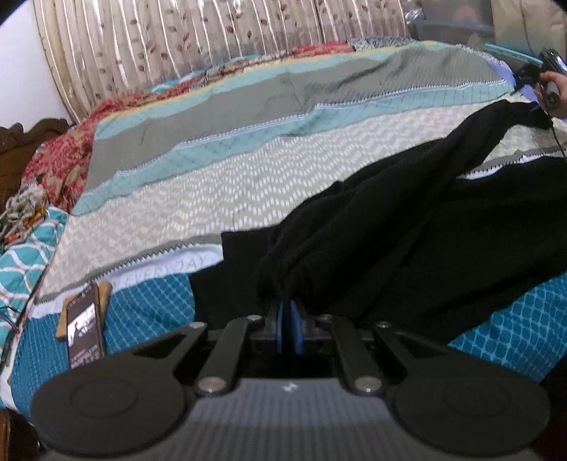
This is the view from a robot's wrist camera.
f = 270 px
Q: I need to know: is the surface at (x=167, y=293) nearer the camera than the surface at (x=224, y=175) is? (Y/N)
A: Y
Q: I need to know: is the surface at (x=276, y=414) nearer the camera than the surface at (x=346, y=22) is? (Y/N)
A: Y
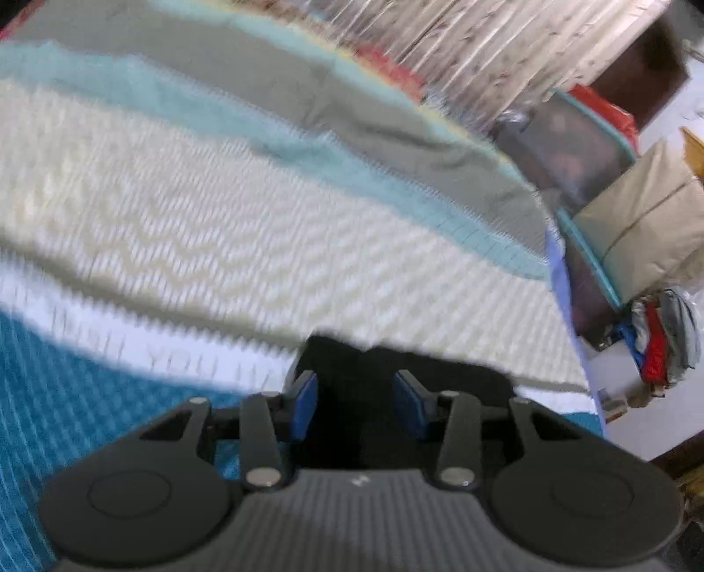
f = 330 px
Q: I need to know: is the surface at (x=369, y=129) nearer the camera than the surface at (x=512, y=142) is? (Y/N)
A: Y
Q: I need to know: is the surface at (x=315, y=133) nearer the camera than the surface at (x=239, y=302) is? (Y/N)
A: N
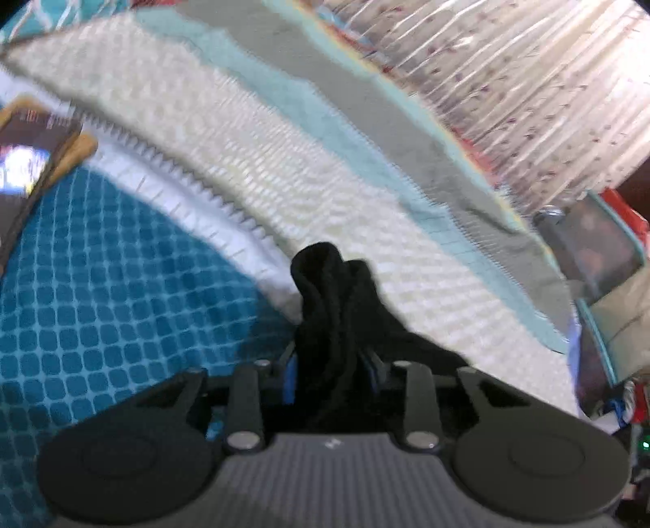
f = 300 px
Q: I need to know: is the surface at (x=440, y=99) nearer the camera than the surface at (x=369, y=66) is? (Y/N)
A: N
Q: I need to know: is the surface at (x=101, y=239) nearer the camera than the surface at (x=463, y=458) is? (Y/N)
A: N
